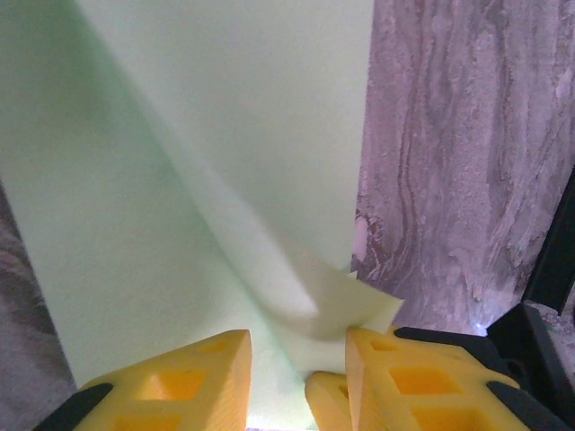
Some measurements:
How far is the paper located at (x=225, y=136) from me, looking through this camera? 3.5 inches or so.
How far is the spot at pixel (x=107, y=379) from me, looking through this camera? 2.6 inches or so.
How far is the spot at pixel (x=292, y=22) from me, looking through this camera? 3.6 inches or so.
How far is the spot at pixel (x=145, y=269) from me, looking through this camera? 3.3 inches or so.
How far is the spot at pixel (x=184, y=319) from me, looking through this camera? 3.8 inches or so.
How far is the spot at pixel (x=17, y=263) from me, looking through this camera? 2.6 inches or so.
